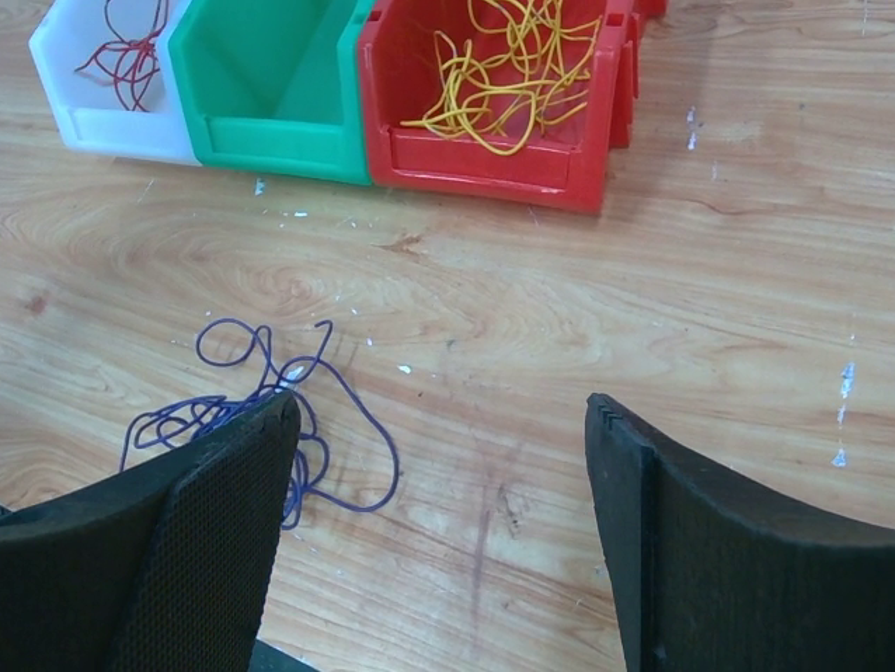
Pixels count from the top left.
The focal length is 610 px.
Name the object, the red plastic bin at pixel (553,174) or the white bin at pixel (107,131), that is farther from the gripper's fingertips.

the white bin

Horizontal position check: is the green plastic bin at pixel (264,58) right or left of the red plastic bin at pixel (553,174) in the image?

left

To reach the green plastic bin at pixel (264,58) in this image, which way should the red plastic bin at pixel (553,174) go vertically?

up

gripper goes 0.12 metres forward, fingertips past the green plastic bin at pixel (264,58)? Reply YES or NO.

NO

